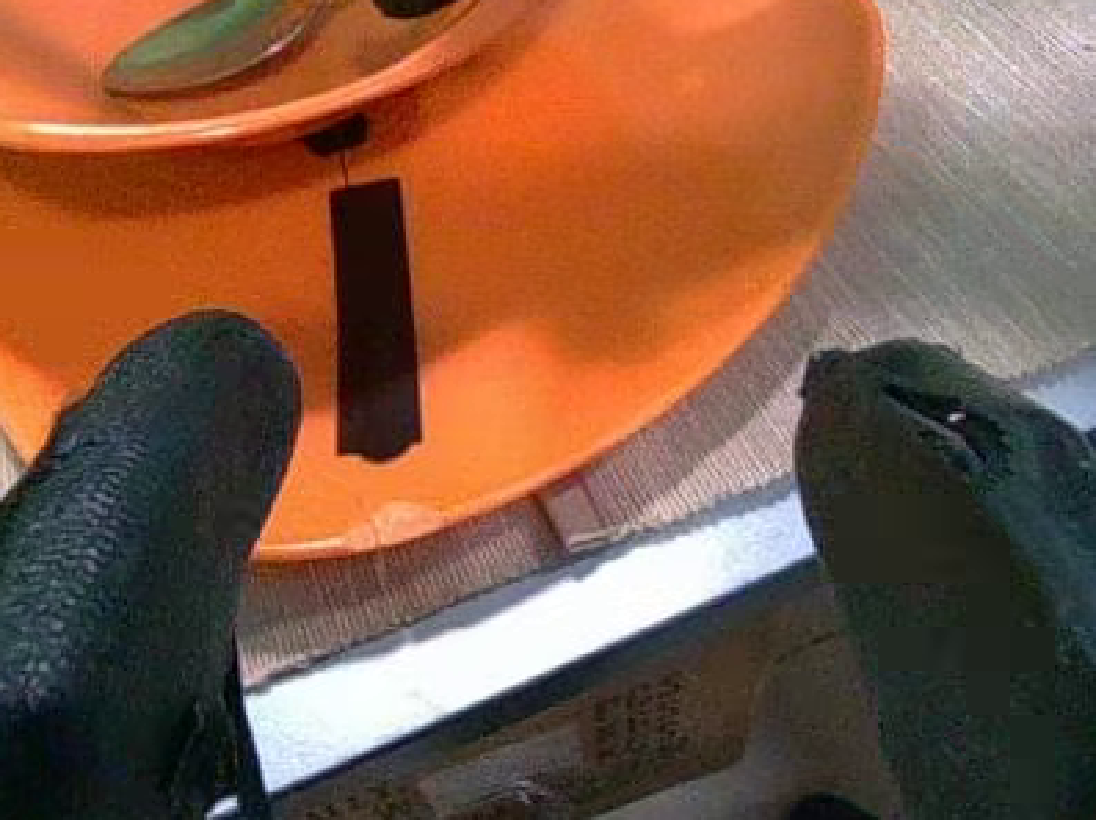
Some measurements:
- What's nearer the camera in this picture, the black strip at (371, 260) or the metal spoon?
- The black strip.
- The black strip at (371, 260) — how wide is it in reality?
- 16 mm.
